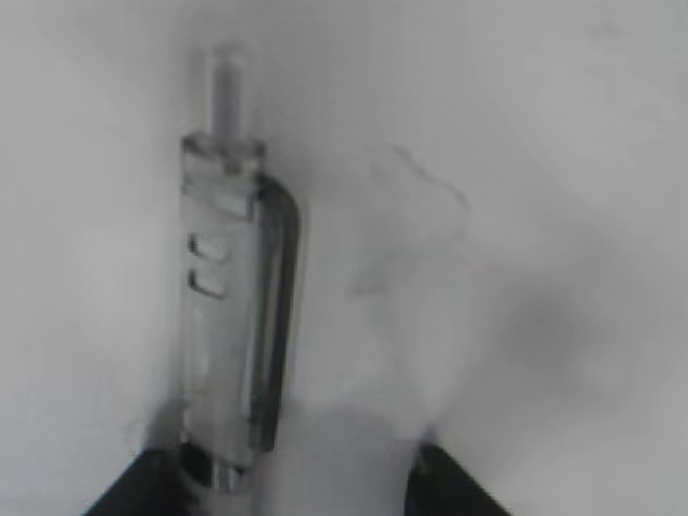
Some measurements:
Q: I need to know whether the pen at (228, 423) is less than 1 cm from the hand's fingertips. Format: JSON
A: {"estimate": false}
